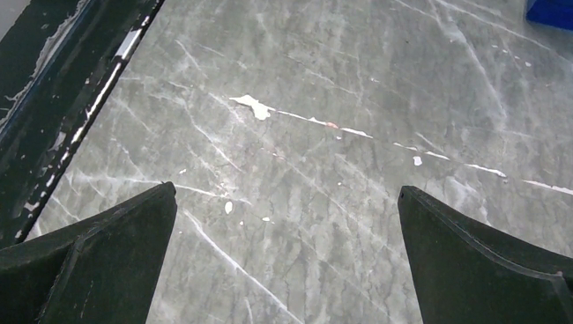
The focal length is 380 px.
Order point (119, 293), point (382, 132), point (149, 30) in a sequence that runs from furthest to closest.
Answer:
point (149, 30)
point (382, 132)
point (119, 293)

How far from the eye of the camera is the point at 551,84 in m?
0.292

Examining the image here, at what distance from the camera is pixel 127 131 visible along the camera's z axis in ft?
1.014

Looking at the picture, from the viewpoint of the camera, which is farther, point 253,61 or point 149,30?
point 149,30

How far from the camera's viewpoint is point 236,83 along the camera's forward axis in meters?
0.316

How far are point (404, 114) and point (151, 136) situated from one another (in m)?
0.200

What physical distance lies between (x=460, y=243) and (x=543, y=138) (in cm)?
24.3

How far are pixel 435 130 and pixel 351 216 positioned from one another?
0.093 meters

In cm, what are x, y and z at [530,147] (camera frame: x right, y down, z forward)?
(18.1, -1.1, 27.6)

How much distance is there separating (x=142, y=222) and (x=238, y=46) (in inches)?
9.41

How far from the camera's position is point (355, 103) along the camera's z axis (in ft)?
0.987

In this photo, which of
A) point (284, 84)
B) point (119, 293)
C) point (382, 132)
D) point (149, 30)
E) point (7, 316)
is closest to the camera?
point (7, 316)

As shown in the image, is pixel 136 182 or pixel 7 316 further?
pixel 136 182

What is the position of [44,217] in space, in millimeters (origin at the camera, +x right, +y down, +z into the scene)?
(-180, 41, 290)

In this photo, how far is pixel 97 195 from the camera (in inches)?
11.51

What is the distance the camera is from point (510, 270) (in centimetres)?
6.9

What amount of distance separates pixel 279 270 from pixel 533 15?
0.292 metres

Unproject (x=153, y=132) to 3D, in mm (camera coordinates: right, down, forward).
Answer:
(-105, -24, 307)

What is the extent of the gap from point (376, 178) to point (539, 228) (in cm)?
11.5

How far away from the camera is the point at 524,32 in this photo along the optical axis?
0.311m

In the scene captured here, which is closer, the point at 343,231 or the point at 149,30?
the point at 343,231

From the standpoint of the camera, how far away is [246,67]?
32.1cm

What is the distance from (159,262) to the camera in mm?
138
